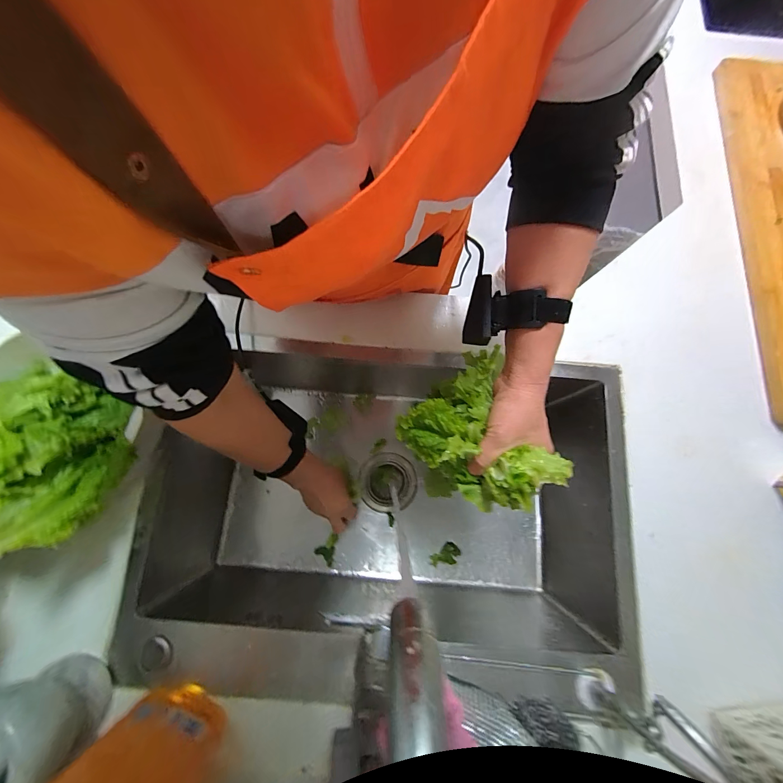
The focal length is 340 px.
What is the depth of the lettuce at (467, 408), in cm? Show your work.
Endpoints: (446, 381), (526, 510)
Real size ≈ 16.5 cm
Apparent size = √((526 − 446)² + (510 − 381)²) = 152 px
Distance = focal length × real size ÷ apparent size = 340 × 16.5 ÷ 152 = 36.9 cm
